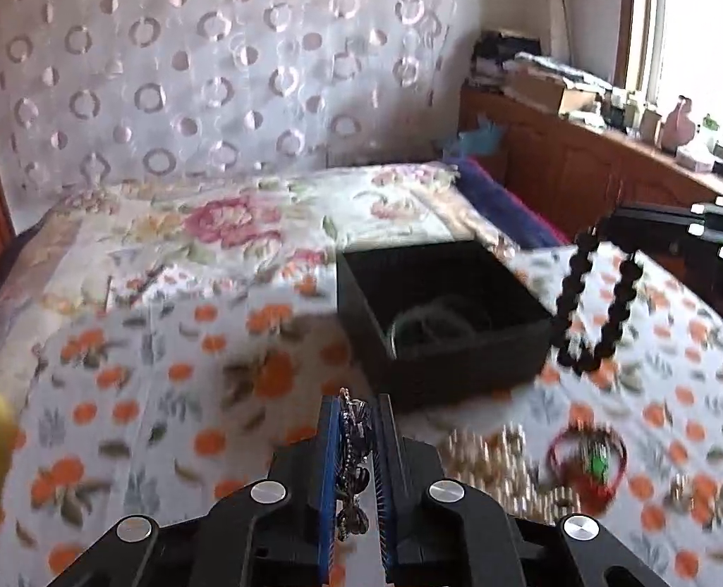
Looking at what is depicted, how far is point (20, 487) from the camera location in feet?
0.648

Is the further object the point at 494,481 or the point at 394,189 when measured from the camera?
the point at 394,189

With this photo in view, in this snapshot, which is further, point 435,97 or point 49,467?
point 435,97

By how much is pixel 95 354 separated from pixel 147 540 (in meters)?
0.309

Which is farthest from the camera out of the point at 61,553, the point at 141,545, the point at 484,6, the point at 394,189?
the point at 484,6

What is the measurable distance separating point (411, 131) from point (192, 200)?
135.0cm

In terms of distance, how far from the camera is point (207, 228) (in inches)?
42.98

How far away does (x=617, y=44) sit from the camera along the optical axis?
1.539 metres

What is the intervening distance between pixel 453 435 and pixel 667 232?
178mm

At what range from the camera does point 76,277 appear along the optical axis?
807mm

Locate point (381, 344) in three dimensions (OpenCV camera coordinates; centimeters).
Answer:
(1.2, 3.1, 25.6)

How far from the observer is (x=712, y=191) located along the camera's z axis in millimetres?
997

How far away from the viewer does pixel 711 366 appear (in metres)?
0.315

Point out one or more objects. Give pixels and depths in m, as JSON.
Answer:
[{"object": "orange-print cloth", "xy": [188, 385], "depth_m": 0.292}]

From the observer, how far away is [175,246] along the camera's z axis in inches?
39.60

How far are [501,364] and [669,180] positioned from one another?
1355 millimetres

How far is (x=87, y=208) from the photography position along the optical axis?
1108 mm

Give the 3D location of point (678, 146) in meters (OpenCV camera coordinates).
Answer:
(1.198, -0.561, 1.249)
